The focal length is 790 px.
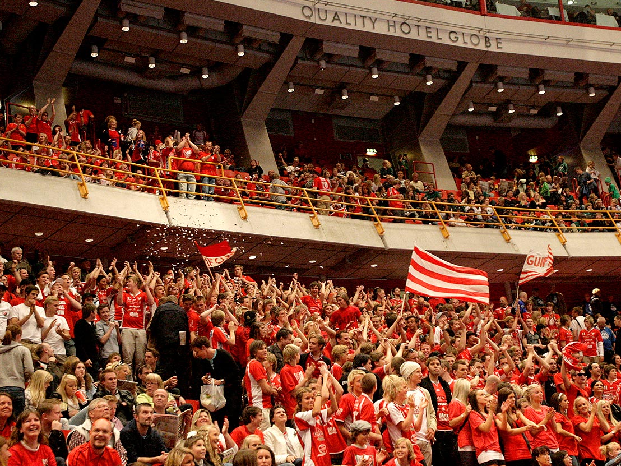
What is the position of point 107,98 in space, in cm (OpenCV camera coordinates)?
(-580, -384, 2305)

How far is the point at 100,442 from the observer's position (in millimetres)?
6135

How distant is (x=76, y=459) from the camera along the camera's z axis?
6141 millimetres

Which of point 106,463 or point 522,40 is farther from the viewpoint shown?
point 522,40

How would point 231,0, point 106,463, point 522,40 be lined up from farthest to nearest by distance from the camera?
point 522,40 → point 231,0 → point 106,463

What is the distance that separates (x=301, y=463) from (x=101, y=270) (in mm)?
5466

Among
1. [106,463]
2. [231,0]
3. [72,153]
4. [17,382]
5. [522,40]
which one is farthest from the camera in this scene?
[522,40]

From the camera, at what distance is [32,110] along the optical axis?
18246mm

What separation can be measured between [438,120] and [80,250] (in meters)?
12.8

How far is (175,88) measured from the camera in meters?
23.2

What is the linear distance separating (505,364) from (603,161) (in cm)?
1774

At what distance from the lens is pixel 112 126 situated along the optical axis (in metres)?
18.9

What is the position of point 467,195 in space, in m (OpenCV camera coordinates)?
(4.40, -1.05, 21.96)

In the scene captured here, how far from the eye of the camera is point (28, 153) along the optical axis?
1506cm

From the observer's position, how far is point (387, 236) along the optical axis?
19535 millimetres

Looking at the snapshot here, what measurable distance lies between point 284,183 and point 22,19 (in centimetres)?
748

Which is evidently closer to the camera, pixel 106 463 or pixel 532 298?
pixel 106 463

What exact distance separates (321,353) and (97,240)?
8.89 metres

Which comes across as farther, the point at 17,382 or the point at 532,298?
the point at 532,298

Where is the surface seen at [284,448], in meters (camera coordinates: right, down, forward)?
(-0.23, 2.00, 7.37)

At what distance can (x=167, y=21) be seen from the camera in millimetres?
20522

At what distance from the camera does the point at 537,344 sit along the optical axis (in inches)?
581

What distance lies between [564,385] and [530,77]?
16545mm
